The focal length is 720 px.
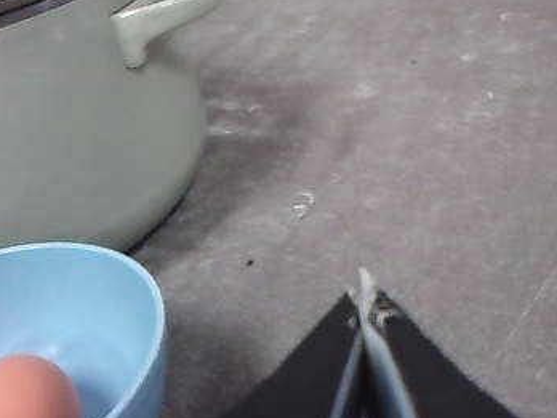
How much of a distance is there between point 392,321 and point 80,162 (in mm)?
228

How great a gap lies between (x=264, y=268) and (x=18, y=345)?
0.360ft

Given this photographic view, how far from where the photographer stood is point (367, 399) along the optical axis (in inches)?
4.72

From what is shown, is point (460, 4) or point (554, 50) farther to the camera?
point (460, 4)

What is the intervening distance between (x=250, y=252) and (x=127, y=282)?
9.4 cm

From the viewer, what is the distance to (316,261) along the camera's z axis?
35.0 centimetres

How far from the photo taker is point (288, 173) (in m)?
0.419

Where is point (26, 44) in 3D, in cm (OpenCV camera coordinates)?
(-9.5, -6.3, 28.6)

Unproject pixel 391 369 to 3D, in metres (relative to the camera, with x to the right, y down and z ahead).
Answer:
(0.015, 0.022, 0.098)

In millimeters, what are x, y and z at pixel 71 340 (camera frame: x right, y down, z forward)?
(-80, 51, 299)

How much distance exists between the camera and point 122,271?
282 mm

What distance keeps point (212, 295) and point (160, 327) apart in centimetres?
10.1

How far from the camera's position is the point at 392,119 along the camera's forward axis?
17.80 inches

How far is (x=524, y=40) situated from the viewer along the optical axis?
518 mm

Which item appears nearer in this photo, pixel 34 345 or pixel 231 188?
pixel 34 345

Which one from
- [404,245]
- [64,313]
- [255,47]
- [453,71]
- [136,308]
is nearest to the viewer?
[136,308]

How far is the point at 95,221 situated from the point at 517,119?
0.252m

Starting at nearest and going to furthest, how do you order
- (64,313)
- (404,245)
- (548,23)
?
(64,313) → (404,245) → (548,23)

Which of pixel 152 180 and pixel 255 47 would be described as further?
pixel 255 47

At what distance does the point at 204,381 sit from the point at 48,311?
6.7 cm

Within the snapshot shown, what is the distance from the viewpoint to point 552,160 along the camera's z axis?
1.261ft

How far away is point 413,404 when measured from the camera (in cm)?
8.9

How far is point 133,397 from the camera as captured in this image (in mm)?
222
